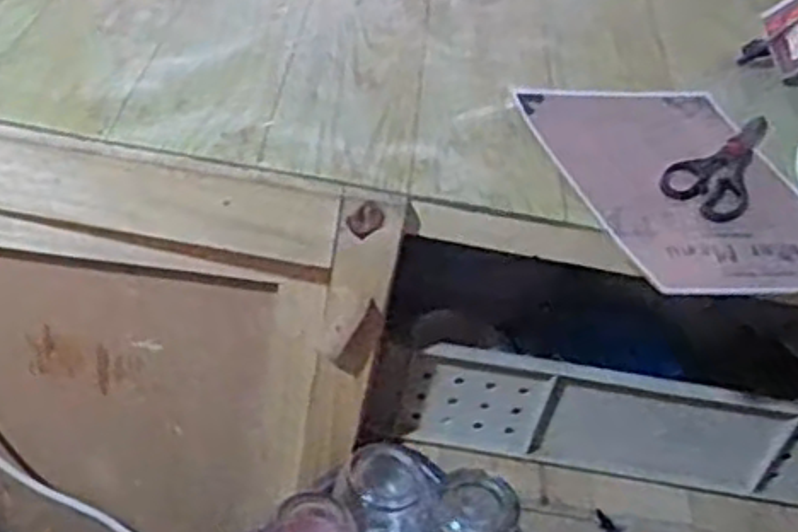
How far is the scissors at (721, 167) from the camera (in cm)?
84.4
